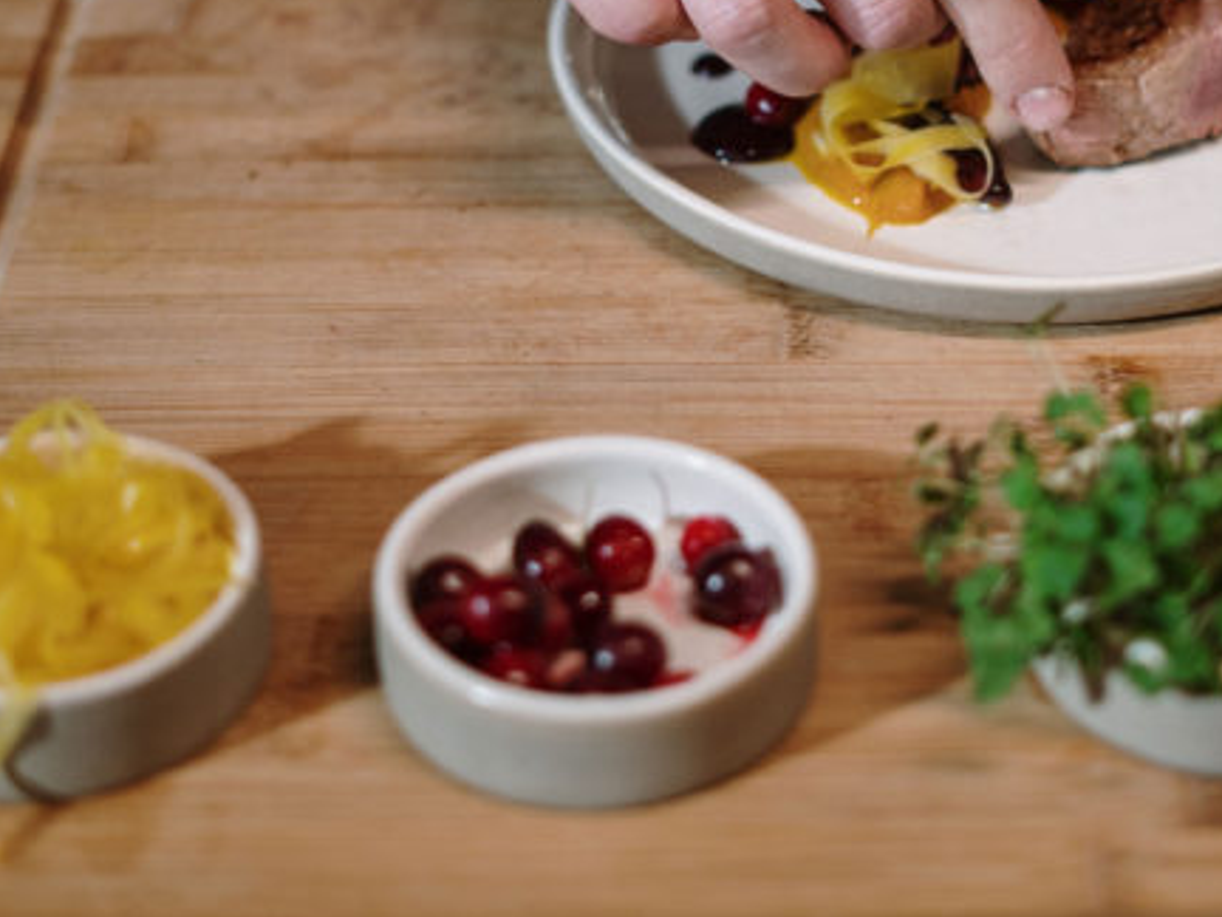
Prompt: Would you say the white ceramic bowl at (595, 725) is wider than 12 cm?
Response: no

Prompt: Find the distance between the plated meat slice and the camera. Reply in plain English.
Response: The plated meat slice sits about 83.4 cm away.

Prompt: how far between the white ceramic bowl at (595, 725) and the plated meat slice at (1169, 58)
Reply in plain English.
Response: roughly 28.0 cm

Prompt: Distance of the white ceramic bowl at (595, 725) from the lens? Reply in plain English.
Response: Its depth is about 64.6 cm.

